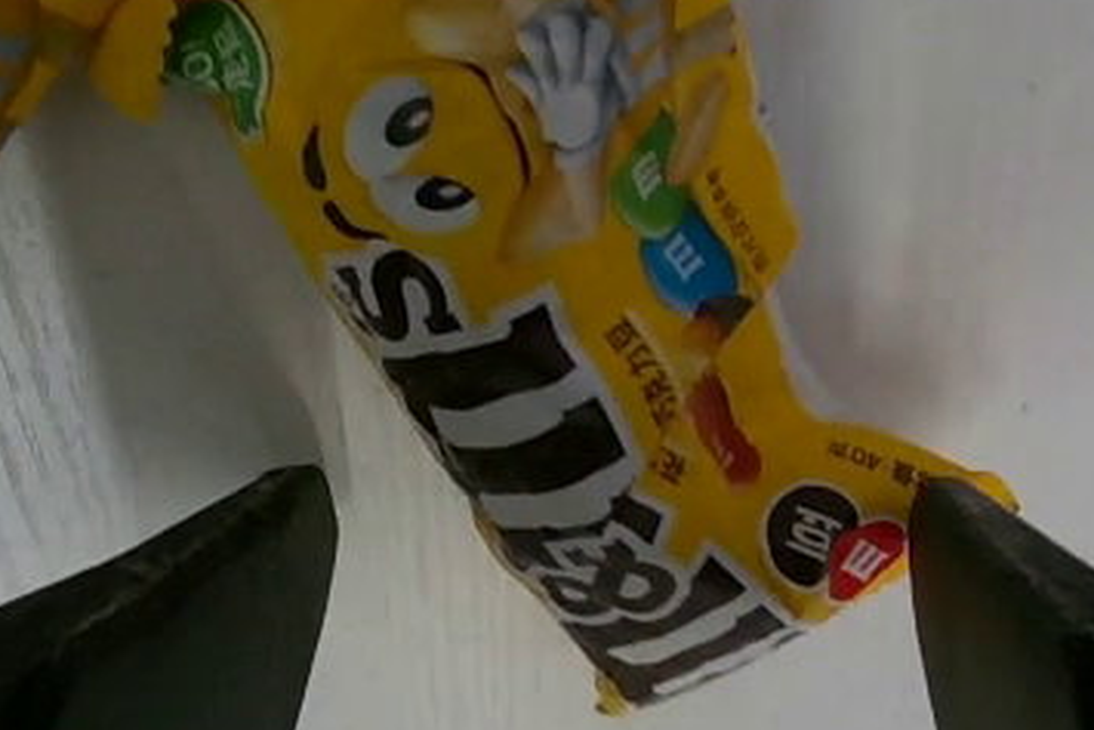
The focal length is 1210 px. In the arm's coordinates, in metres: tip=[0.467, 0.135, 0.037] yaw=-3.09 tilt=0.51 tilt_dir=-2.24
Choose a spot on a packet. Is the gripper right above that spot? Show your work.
Packet: at (457, 26)
Going straight down, the gripper lands at: (614, 496)
Error right in the image ~ -0.017 m
Error up in the image ~ 0.062 m
Image right, in the arm's axes = (cos(yaw), sin(yaw)) = (cos(-3.09), sin(-3.09)) = (-0.999, -0.052)
Image up, in the arm's axes = (-sin(yaw), cos(yaw)) = (0.052, -0.999)
Move = error right * image right + error up * image up = -0.017 * (-0.999, -0.052) + 0.062 * (0.052, -0.999) = (0.020, -0.061) m
Goal = tip + move = (0.467, 0.135) + (0.020, -0.061) = (0.487, 0.074) m
Distance to move = sqrt(0.020**2 + (-0.061)**2) = 0.064 m
Lined up (within 0.02 m)? 0.064 >= 0.02, so no
